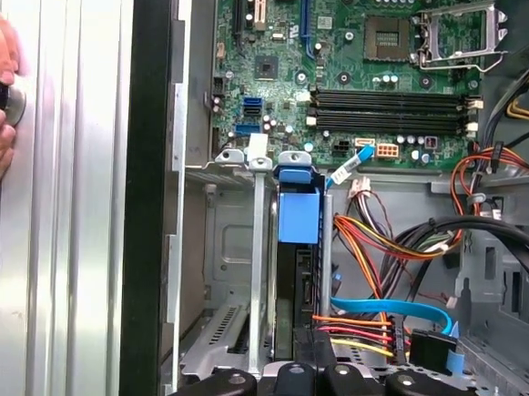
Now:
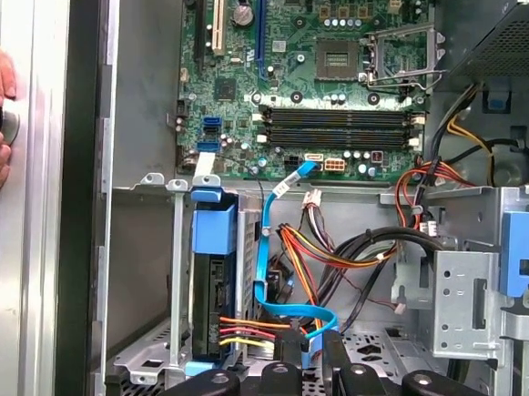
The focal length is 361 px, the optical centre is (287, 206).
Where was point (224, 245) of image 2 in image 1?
[315, 232]
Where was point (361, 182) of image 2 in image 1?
[410, 170]
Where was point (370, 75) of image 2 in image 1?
[422, 56]
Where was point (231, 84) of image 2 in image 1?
[273, 62]
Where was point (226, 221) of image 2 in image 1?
[317, 205]
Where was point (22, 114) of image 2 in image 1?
[28, 92]
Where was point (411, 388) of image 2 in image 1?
on the gripper
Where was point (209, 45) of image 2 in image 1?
[251, 18]
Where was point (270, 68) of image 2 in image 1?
[318, 46]
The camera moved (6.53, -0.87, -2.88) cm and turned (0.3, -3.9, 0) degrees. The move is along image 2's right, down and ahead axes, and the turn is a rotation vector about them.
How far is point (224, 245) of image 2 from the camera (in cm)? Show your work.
Same point in image 1: (315, 232)
Lens distortion: small
Corrected for the turn = (315, 232) rotated by (-0.3, 3.9, 0) degrees = (340, 234)
Disparity in x = 340 - 224 = 116 px
Pixels from centre = 340 - 287 = 53 px
Depth = (focal length * move right - pixels from centre * move ahead) / disparity = (361 * 6.53 - 53 * (-2.88)) / 116 = (2357.33 - (-152.64)) / 116 = 2509.97 / 116 = 21.6 cm
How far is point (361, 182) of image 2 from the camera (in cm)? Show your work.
Same point in image 1: (410, 170)
Lens distortion: small
Corrected for the turn = (410, 170) rotated by (-0.3, 3.9, 0) degrees = (438, 171)
Disparity in x = 438 - 361 = 77 px
Pixels from centre = 438 - 287 = 151 px
Depth = (focal length * move right - pixels from centre * move ahead) / disparity = (361 * 6.53 - 151 * (-2.88)) / 77 = (2357.33 - (-434.88)) / 77 = 2792.21 / 77 = 36.3 cm
